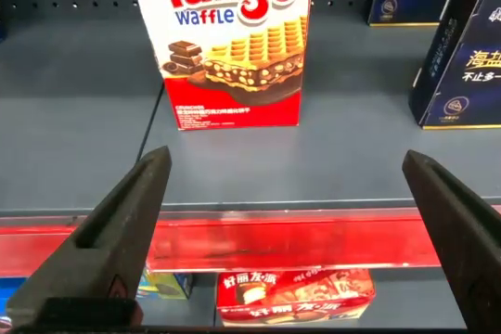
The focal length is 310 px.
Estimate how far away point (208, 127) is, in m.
0.245
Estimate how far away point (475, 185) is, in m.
0.210
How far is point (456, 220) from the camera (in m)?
0.089
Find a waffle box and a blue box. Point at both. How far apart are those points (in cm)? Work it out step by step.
Waffle box: at (234, 60), depth ≈ 20.3 cm
Blue box: at (492, 60), depth ≈ 20.2 cm
Difference in the image plane ≈ 17.2 cm
Depth difference = 20.3 - 20.2 = 0.1 cm
Distance = √(difference in the image plane² + depth difference²) = √(17.2² + 0.1²) = 17.2 cm
